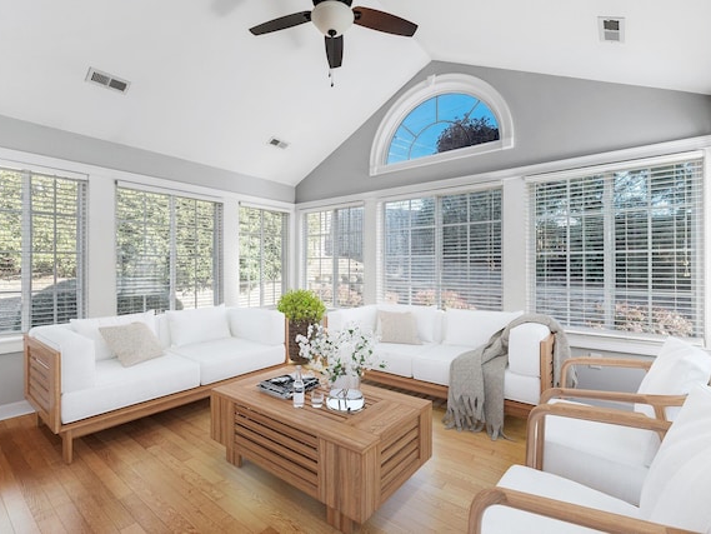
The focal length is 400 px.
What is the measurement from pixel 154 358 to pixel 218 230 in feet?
7.23

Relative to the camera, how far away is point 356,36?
13.3 ft

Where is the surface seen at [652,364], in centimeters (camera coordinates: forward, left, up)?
(235, -171, -56)

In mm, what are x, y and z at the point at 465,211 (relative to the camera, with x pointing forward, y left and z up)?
(4696, -1282, 643)

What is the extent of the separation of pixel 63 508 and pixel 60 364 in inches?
35.2

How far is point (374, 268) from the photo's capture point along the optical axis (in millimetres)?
5415

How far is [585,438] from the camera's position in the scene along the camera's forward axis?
6.79 feet

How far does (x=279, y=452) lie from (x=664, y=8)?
11.7ft

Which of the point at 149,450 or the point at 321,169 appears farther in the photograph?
the point at 321,169

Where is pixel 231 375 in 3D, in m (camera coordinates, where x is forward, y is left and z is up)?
(3.66, 1.16, -1.02)

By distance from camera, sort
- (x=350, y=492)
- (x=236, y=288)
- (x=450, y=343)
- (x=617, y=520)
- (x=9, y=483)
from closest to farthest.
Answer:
(x=617, y=520) < (x=350, y=492) < (x=9, y=483) < (x=450, y=343) < (x=236, y=288)

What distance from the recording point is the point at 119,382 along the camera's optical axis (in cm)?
289

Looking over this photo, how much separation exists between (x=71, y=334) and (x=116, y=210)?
181 cm

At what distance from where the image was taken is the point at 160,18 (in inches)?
124

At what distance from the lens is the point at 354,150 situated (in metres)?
5.61

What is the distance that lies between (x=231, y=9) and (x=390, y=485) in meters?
3.78

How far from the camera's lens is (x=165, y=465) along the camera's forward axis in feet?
8.61

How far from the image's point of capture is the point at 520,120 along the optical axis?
422 cm

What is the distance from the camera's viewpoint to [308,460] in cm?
218

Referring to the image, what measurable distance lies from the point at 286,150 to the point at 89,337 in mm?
3305

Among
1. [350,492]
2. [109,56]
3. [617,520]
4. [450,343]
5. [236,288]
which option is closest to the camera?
[617,520]

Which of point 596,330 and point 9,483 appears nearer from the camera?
point 9,483

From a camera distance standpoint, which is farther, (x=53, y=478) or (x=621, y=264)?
(x=621, y=264)
